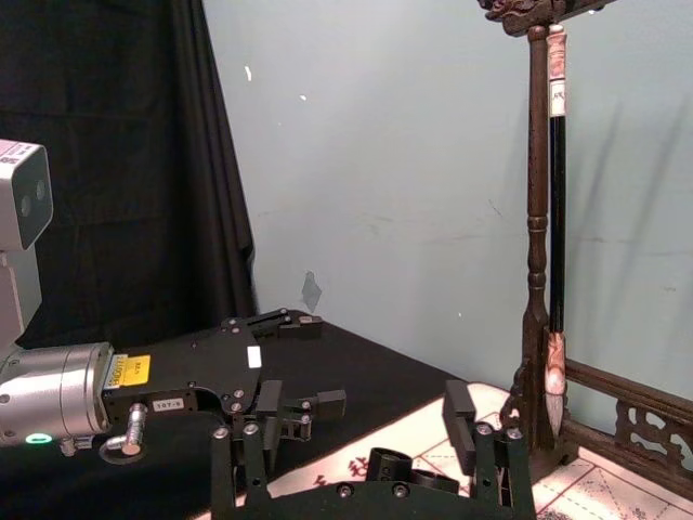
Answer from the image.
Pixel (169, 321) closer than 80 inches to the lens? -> yes
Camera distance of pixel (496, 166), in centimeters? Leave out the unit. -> 42.8
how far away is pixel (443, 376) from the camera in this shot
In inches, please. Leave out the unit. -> 20.0
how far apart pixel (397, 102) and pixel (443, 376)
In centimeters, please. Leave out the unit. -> 33.4
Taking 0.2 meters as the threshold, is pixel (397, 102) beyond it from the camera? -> yes
